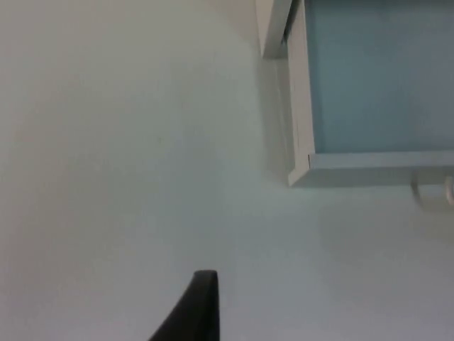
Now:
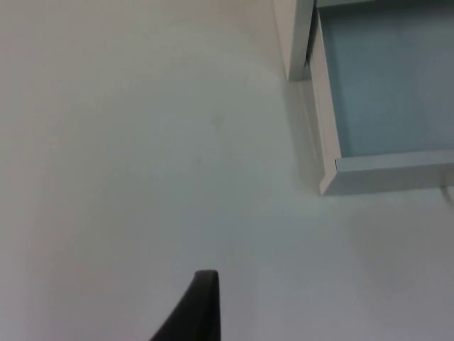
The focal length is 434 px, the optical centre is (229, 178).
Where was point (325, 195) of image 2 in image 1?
[293, 186]
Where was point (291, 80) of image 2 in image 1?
[265, 57]
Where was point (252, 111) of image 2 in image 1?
[222, 88]
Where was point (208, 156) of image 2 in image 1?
[170, 136]
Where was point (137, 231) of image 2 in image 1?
[88, 215]
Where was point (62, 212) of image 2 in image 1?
[2, 188]
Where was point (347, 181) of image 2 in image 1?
[319, 177]
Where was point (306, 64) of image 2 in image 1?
[283, 41]
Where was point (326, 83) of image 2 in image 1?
[304, 68]
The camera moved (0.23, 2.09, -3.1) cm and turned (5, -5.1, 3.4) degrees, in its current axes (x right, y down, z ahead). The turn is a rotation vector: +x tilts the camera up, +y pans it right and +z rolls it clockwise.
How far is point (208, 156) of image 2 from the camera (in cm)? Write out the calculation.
Match in image 1: (170, 136)
Lens distortion: small
Corrected for the turn = (170, 136) rotated by (-5, 5.1, -3.4) degrees = (208, 177)
Disparity in y = 177 − 156 = 21 px
Pixels from centre = 177 − 178 = -1 px
Depth = (focal length × move down − pixels from centre × move ahead) / disparity = (434 × 2.09 − (-1) × (-3.1)) / 21 = (907.06 − 3.1) / 21 = 903.96 / 21 = 43.0 cm
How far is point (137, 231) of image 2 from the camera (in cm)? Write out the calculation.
Match in image 1: (88, 215)
Lens distortion: small
Corrected for the turn = (88, 215) rotated by (-5, 5.1, -3.4) degrees = (132, 259)
Disparity in y = 259 − 231 = 28 px
Pixels from centre = 259 − 178 = 81 px
Depth = (focal length × move down − pixels from centre × move ahead) / disparity = (434 × 2.09 − 81 × (-3.1)) / 28 = (907.06 − (-251.1)) / 28 = 1158.16 / 28 = 41.4 cm
